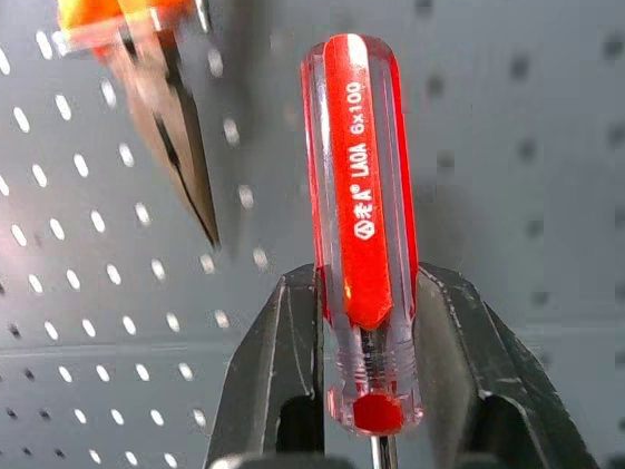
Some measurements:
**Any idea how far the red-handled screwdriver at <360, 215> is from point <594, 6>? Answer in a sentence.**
A straight line from the red-handled screwdriver at <360, 215> to point <594, 6> would be 109 millimeters long.

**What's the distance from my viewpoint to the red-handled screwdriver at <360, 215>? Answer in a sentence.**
The picture puts the red-handled screwdriver at <360, 215> at a depth of 98 millimeters.

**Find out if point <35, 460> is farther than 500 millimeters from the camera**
No.

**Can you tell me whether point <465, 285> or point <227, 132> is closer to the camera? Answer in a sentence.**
For point <465, 285> versus point <227, 132>, closer to the camera is point <465, 285>.

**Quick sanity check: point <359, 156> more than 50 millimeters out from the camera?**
Yes.

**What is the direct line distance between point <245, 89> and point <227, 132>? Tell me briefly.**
As the crow flies, point <245, 89> to point <227, 132> is 19 millimeters.

